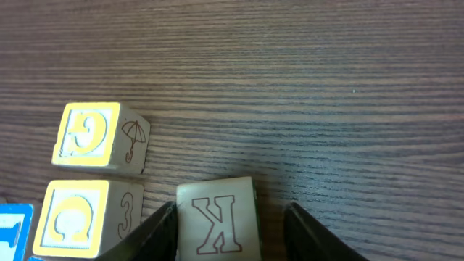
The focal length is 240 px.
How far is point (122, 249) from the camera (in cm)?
5.9
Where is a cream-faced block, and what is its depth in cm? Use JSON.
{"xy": [216, 206], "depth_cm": 8.9}
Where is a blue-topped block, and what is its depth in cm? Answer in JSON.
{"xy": [17, 213], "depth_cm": 9.8}
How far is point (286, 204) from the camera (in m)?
0.112
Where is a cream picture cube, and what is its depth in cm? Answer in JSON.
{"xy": [90, 216], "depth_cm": 9.3}
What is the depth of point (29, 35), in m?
0.172
